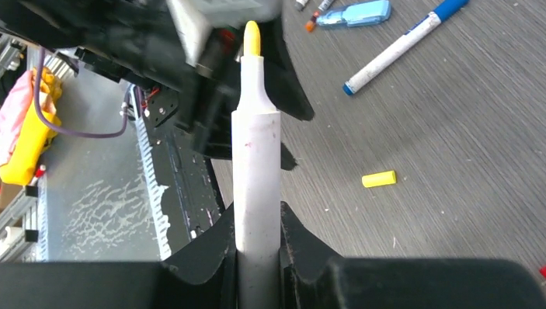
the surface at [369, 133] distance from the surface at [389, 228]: 10.0 centimeters
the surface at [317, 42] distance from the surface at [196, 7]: 27.5 centimeters
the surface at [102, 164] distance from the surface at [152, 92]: 18.3 centimeters
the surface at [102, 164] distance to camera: 64.3 centimeters
